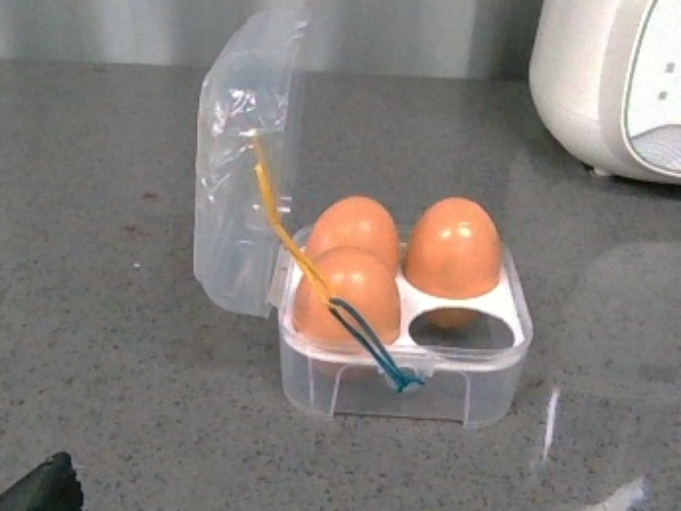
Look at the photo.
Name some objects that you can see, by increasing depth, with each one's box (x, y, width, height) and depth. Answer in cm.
- yellow and blue string: [253, 134, 171, 259]; 28.6 cm
- brown egg: [294, 247, 107, 96]; 29.0 cm
- clear plastic egg carton: [270, 245, 263, 183]; 29.3 cm
- brown egg: [405, 197, 96, 131]; 31.8 cm
- brown egg: [306, 195, 95, 79]; 33.1 cm

